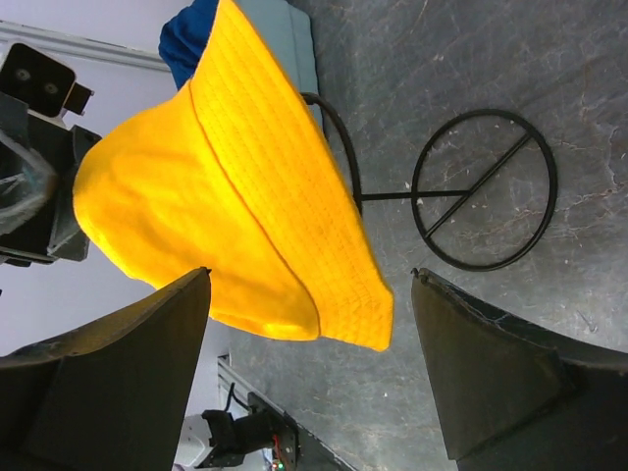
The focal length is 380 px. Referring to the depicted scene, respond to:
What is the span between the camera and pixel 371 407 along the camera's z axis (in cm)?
48.0

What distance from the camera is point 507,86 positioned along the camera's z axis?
317 millimetres

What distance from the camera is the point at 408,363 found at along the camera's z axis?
0.42 metres

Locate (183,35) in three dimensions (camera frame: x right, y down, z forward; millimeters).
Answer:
(-194, -298, 563)

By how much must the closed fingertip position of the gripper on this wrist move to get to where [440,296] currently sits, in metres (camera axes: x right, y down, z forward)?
(0.040, 0.001, -0.033)

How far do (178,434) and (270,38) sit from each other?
49.1 cm

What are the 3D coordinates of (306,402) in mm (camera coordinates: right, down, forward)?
(-12, 268, 617)

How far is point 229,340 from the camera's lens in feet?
2.99

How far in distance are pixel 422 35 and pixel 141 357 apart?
410 millimetres

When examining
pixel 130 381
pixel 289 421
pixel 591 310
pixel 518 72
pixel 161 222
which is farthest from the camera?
pixel 289 421

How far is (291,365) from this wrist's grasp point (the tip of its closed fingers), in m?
0.55

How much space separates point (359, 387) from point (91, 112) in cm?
77.5

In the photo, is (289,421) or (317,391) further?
(289,421)

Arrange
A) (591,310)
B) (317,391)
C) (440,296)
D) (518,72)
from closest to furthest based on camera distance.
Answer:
(440,296) < (591,310) < (518,72) < (317,391)

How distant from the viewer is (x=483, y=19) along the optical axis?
0.33 m

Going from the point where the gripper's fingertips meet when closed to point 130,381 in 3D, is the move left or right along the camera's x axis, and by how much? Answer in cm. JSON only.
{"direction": "left", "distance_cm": 3.9}

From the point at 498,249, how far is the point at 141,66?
2.823ft

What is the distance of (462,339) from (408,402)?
1.216ft

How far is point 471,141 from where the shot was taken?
348 mm

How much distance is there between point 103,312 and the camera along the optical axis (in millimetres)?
840

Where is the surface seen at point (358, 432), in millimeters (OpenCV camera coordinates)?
(60, 260, 506)

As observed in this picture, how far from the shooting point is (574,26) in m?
0.27

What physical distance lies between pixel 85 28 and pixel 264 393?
31.50 inches

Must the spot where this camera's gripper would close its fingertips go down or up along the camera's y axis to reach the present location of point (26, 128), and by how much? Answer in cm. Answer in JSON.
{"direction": "up", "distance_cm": 8.3}

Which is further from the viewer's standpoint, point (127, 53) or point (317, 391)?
point (127, 53)

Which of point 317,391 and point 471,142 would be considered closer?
point 471,142

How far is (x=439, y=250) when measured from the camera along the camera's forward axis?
1.255 feet
